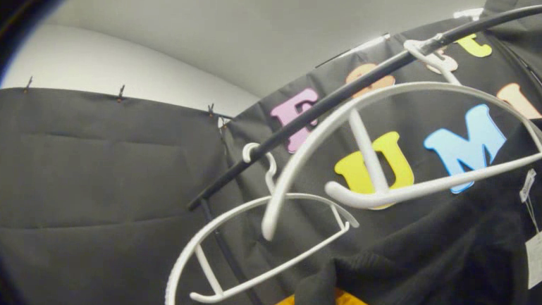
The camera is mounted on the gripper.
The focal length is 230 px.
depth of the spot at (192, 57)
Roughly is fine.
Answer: 86 in
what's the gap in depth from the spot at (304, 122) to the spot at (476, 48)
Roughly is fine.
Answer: 13 in
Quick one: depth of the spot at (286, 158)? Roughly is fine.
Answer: 46 in
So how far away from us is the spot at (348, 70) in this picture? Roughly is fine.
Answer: 43 in
